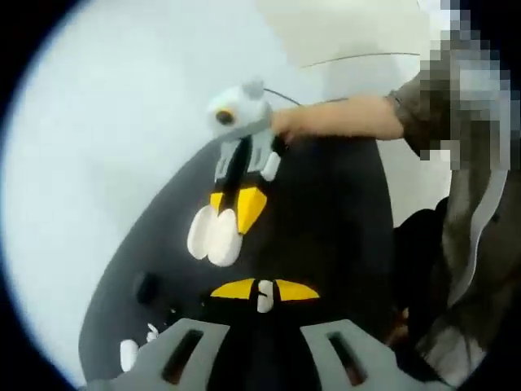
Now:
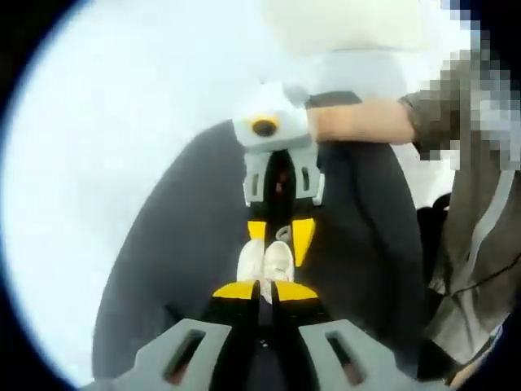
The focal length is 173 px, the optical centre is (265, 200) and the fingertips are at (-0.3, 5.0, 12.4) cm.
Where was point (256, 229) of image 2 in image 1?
[214, 199]
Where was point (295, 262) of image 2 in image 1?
[238, 226]
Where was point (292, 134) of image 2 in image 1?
[251, 121]
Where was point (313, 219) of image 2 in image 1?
[264, 193]
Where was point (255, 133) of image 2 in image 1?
[219, 123]
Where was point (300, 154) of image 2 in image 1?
[258, 137]
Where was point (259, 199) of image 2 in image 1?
[222, 176]
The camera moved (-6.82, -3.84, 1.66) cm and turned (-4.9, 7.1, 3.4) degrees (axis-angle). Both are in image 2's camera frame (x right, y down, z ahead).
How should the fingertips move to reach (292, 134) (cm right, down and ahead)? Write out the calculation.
Match in image 1: (251, 121)
Lens distortion: small
Without the rotation = (251, 121) rotated by (4.9, -7.1, -3.4) degrees = (222, 102)
Shift in x = 222 - 292 = -70 px
Pixels from centre = 222 - 265 = -43 px
Depth = (focal length * move right - pixels from centre * move ahead) / shift = (173 * (-6.82) - (-43) * 1.66) / (-70) = (-1179.86 - (-71.38)) / (-70) = -1108.48 / (-70) = 15.8 cm
Right of the camera: about 2.7 cm
Down from the camera: about -6.5 cm
From the fingertips = (right, down, depth) - fingertips = (2.7, -6.5, 15.8) - (-0.3, 5.0, 12.4) = (3.0, -11.5, 3.4) cm
Would the fingertips close on that exact spot? no
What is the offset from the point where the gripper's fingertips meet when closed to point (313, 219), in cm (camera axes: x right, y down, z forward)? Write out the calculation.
Match in image 1: (264, 193)
Lens distortion: small
Without the rotation = (264, 193) rotated by (4.9, -7.1, -3.4) degrees = (241, 179)
Shift in x = 241 - 313 = -72 px
Pixels from centre = 241 - 265 = -24 px
Depth = (focal length * move right - pixels from centre * move ahead) / shift = (173 * (-6.82) - (-24) * 1.66) / (-72) = (-1179.86 - (-39.84)) / (-72) = -1140.02 / (-72) = 15.8 cm
Right of the camera: about 4.6 cm
Down from the camera: about 1.8 cm
From the fingertips = (right, down, depth) - fingertips = (4.6, 1.8, 15.8) - (-0.3, 5.0, 12.4) = (4.9, -3.2, 3.4) cm
Would the fingertips close on that exact spot? no
